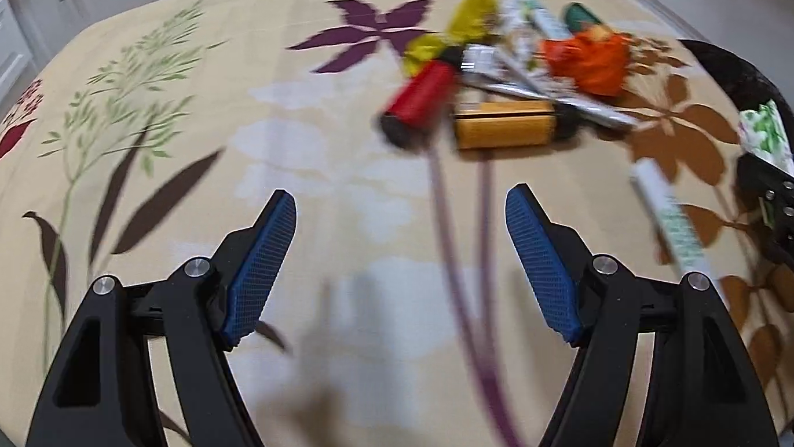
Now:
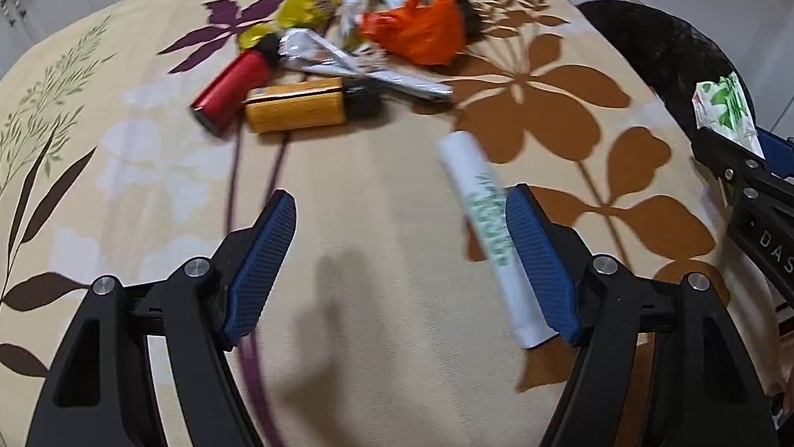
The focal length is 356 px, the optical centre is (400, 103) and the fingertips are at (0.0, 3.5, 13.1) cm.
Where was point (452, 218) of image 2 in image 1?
[644, 230]
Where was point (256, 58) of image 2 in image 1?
[446, 71]
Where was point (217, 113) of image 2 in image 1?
[418, 125]
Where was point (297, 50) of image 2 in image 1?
[480, 67]
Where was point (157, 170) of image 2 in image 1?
[329, 180]
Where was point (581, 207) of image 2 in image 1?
[719, 222]
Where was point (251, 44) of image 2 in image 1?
[426, 54]
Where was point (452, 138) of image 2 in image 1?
[642, 164]
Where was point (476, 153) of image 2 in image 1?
[661, 177]
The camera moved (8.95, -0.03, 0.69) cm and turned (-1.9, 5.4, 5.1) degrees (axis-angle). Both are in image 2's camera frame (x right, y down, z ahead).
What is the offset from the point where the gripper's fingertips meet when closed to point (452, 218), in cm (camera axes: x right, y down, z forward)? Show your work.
In image 1: (644, 230)
Lens distortion: too large to triangulate
Estimated depth ≈ 14.2 cm
Right of the camera ≈ 2.2 cm
Down from the camera ≈ 4.8 cm
From the fingertips = (right, down, depth) − fingertips = (2.2, 4.8, 14.2) − (0.0, 3.5, 13.1) = (2.2, 1.3, 1.1) cm
If I closed now, would that point be between the fingertips? maybe
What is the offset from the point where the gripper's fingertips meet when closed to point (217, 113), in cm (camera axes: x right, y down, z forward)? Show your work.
In image 1: (418, 125)
Lens distortion: too large to triangulate
Estimated depth ≈ 17.3 cm
Right of the camera ≈ -9.8 cm
Down from the camera ≈ 0.5 cm
From the fingertips = (right, down, depth) − fingertips = (-9.8, 0.5, 17.3) − (0.0, 3.5, 13.1) = (-9.8, -3.0, 4.2) cm
If I closed now, would that point be between the fingertips? no
